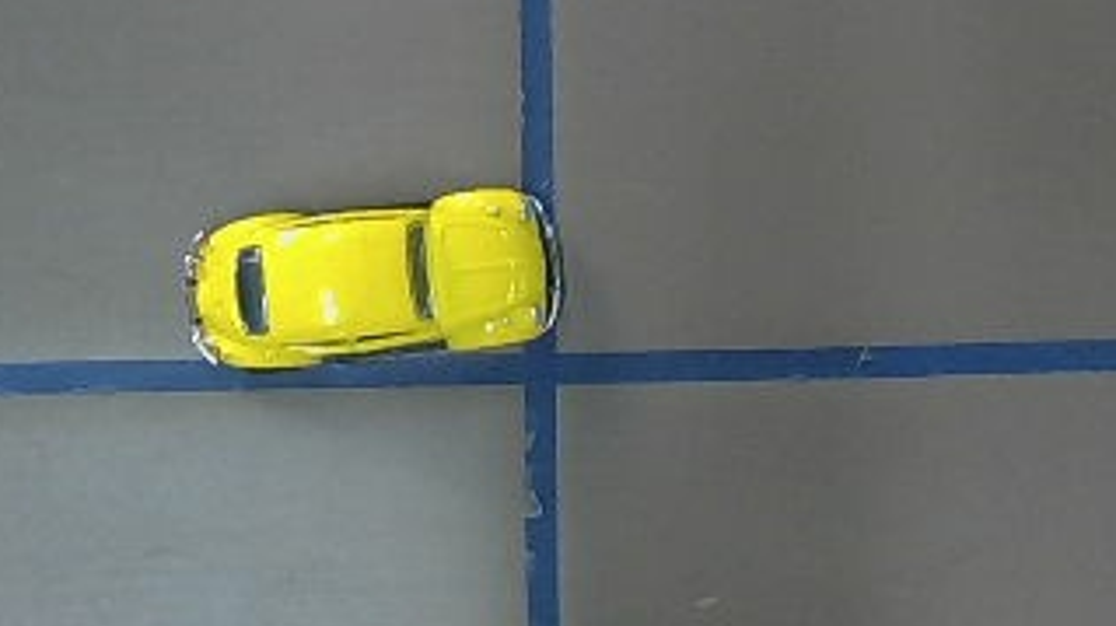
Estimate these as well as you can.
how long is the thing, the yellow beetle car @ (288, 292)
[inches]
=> 4.4
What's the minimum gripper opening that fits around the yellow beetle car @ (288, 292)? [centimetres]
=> 4.1
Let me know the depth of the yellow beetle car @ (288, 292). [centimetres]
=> 46.9
